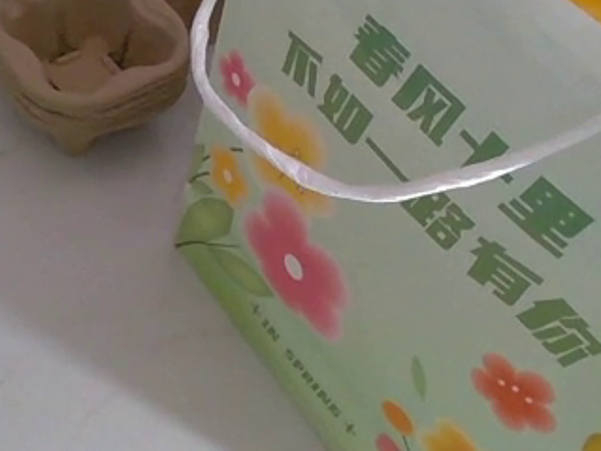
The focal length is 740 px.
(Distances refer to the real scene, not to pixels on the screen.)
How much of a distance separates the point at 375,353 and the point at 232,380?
0.349ft

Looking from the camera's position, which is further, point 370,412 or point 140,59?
point 140,59

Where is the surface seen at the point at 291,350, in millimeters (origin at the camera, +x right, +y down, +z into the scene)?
(-5, 60, 362)

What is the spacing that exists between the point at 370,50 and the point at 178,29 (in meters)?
0.22

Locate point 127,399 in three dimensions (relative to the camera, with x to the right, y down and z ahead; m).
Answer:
(-0.086, 0.086, 0.362)

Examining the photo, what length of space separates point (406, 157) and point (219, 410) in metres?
0.19

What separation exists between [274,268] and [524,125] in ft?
0.54

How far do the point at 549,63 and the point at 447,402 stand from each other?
141 mm

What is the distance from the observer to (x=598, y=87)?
0.587 feet

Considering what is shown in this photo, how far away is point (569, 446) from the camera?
0.798 ft

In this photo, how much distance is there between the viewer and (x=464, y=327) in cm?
25.4

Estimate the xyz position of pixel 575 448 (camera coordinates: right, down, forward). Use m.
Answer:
(0.083, 0.068, 0.242)

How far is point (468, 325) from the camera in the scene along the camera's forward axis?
25.2 centimetres

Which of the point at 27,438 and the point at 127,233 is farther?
the point at 127,233

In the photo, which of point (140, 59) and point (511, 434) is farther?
point (140, 59)

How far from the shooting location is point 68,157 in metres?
0.43

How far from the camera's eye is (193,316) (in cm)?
39.8

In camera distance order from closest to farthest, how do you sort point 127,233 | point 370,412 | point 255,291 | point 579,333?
point 579,333, point 370,412, point 255,291, point 127,233

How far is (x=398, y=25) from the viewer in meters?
0.22

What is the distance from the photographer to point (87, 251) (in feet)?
1.31

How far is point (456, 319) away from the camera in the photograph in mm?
254

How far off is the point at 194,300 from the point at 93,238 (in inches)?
2.65

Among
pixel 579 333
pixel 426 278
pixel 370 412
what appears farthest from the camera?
pixel 370 412
